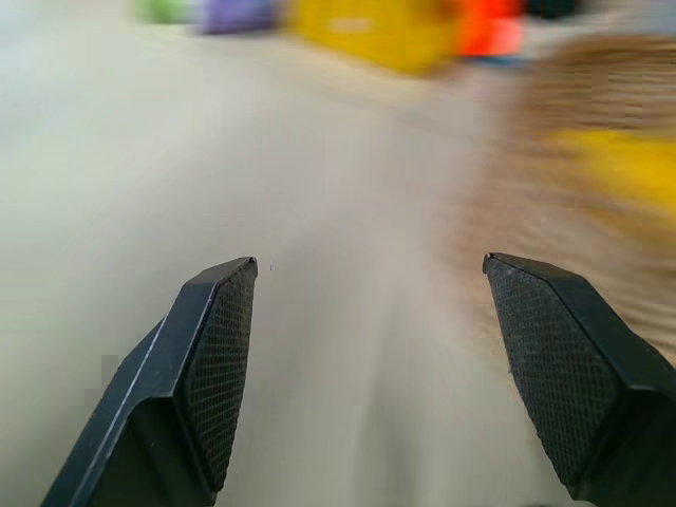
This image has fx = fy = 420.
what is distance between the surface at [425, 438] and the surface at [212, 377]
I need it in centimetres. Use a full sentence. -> The Euclidean distance from the surface at [425, 438] to the surface at [212, 377] measures 11.6 centimetres.
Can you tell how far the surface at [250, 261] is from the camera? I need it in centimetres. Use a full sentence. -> The distance from the camera to the surface at [250, 261] is 10.1 centimetres.
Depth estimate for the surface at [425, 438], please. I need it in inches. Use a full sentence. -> In this image, the depth of the surface at [425, 438] is roughly 6.2 inches.
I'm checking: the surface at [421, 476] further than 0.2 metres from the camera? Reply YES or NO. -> NO
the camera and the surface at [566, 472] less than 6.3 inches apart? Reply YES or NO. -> YES
